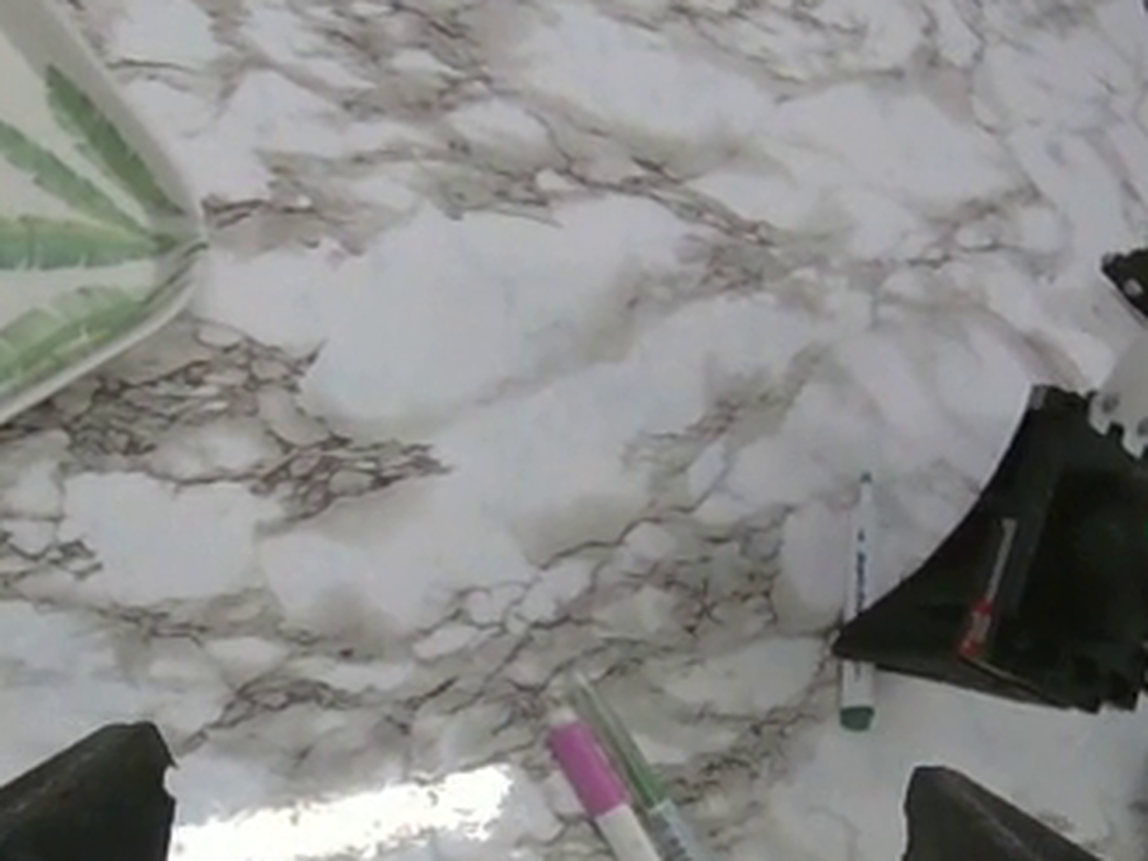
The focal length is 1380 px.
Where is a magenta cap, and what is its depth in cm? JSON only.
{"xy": [572, 743], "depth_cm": 45.3}
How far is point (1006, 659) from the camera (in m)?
0.444
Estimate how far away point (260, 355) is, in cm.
43.8
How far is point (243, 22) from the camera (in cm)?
47.2
